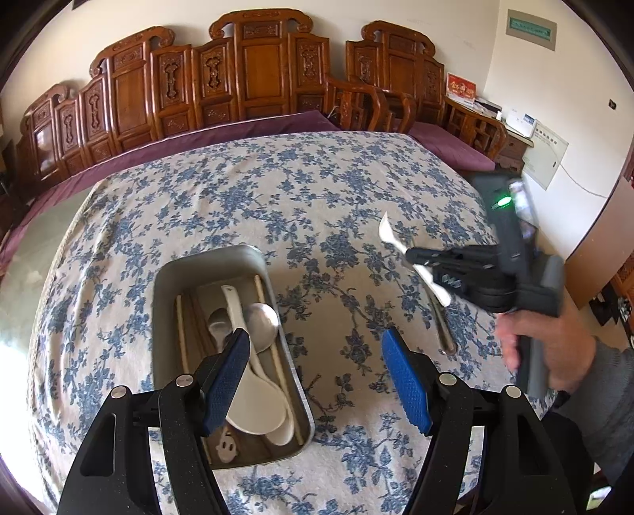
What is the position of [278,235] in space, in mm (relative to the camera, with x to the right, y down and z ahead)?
(-54, -47, 338)

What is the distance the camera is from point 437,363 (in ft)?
0.760

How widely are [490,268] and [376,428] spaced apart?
17.7cm

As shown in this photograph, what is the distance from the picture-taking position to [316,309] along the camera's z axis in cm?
27.0

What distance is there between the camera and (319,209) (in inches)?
15.06

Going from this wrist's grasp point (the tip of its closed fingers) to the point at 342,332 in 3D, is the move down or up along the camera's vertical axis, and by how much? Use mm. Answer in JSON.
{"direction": "down", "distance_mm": 32}

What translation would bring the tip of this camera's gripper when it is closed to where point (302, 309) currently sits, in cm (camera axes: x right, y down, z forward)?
(-1.6, 1.0, 13.8)

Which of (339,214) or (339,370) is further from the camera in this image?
(339,214)

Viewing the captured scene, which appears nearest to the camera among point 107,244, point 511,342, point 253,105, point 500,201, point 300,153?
point 500,201

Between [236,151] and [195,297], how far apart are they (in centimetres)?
41.4

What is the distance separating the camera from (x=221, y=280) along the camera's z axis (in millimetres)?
278

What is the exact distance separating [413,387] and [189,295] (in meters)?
0.268

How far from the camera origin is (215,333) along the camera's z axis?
23.0cm

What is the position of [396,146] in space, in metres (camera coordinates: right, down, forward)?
(0.226, -0.349, 0.602)

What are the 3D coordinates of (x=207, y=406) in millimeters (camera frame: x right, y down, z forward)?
(-36, 45, 65)

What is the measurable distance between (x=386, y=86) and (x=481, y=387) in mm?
1487

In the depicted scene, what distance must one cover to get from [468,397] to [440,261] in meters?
0.176

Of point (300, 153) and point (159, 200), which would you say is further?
point (300, 153)

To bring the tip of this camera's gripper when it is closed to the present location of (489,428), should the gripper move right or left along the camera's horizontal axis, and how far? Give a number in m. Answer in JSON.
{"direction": "right", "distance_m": 0.055}

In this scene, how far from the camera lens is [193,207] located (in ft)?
1.224

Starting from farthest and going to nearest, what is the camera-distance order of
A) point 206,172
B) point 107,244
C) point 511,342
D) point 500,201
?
1. point 206,172
2. point 107,244
3. point 511,342
4. point 500,201

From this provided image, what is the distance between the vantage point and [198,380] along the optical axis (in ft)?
0.252

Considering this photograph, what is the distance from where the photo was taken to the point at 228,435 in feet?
0.574

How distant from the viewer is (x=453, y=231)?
1.236 feet

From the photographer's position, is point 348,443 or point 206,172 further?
point 206,172

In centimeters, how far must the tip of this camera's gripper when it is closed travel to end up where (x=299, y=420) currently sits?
12.1

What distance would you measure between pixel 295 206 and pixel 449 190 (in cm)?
35.1
